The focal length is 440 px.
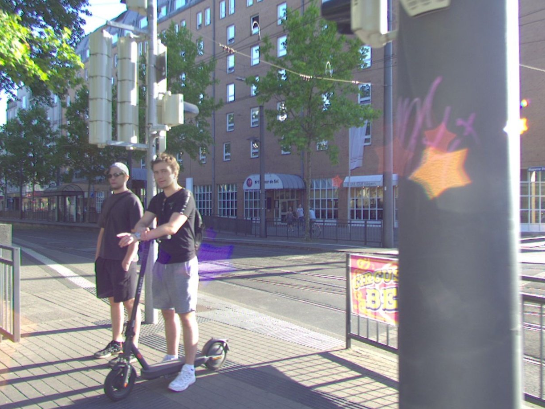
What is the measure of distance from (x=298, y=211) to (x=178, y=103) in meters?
25.3

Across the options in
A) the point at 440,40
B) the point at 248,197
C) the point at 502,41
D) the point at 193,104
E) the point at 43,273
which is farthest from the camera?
the point at 248,197

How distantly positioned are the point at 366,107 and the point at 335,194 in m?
16.6

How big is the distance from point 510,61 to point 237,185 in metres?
40.6

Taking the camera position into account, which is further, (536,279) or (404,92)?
(536,279)

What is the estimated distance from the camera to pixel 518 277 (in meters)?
9.59

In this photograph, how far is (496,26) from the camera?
1.67m

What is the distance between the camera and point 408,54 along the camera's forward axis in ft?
6.04

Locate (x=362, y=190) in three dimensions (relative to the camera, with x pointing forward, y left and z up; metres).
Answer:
(32.89, -6.68, 0.96)

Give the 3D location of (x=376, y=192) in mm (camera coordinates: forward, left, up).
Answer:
(32016, -7514, 860)

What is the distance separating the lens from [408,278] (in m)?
9.54

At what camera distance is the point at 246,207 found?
4183 cm

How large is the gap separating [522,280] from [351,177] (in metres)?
24.4

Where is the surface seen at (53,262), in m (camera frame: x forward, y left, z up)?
(11.33, 5.61, -1.43)

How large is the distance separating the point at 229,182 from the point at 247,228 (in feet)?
66.8

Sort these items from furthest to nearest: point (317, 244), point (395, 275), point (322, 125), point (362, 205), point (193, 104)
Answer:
1. point (362, 205)
2. point (322, 125)
3. point (317, 244)
4. point (395, 275)
5. point (193, 104)

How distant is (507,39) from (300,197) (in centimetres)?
3479

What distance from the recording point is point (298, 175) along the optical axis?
3672cm

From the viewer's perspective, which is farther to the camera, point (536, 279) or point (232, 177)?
point (232, 177)

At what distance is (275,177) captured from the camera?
3475 centimetres

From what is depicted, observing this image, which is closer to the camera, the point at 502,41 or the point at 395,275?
the point at 502,41

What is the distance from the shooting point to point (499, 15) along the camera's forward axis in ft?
5.44

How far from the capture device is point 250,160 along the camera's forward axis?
4066 cm
